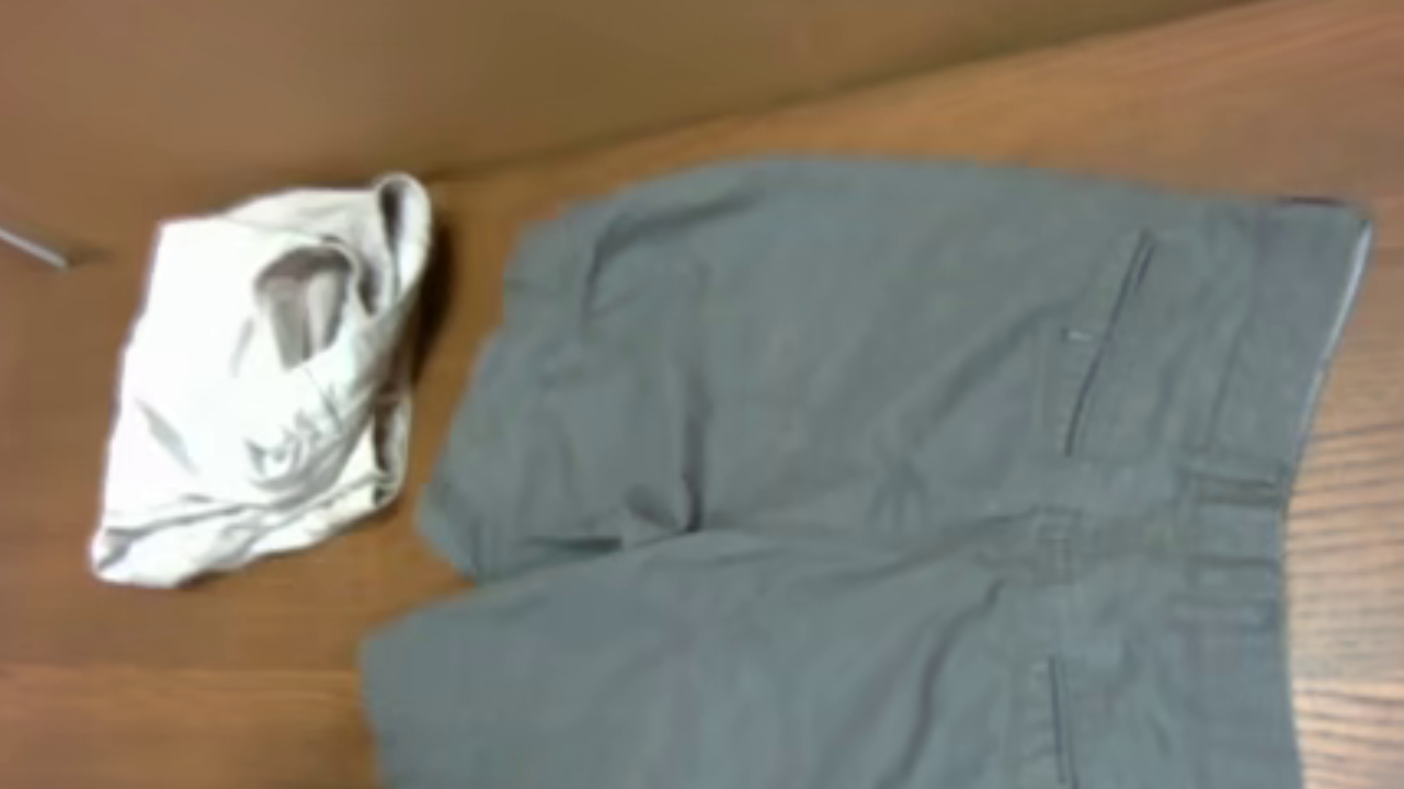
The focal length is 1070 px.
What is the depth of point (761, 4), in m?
0.633
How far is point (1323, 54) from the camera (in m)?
0.569
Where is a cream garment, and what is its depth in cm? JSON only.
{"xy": [258, 442], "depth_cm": 69.8}
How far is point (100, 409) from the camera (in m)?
0.904
